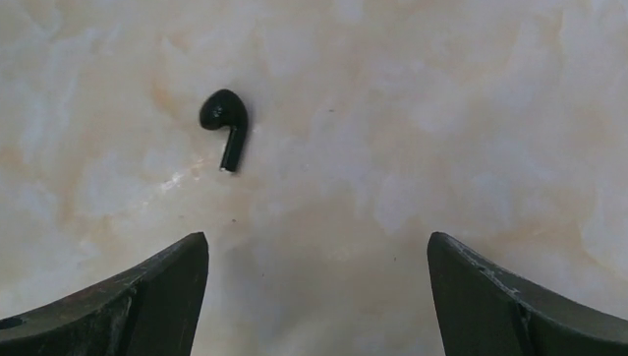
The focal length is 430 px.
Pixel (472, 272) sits 10.5 cm from the camera.
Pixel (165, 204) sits 17.1 cm from the camera.
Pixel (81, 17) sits 18.9 cm from the camera.
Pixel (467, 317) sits 10.8 cm from the camera.
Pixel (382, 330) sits 15.1 cm from the camera.
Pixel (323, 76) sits 16.8 cm from the camera.
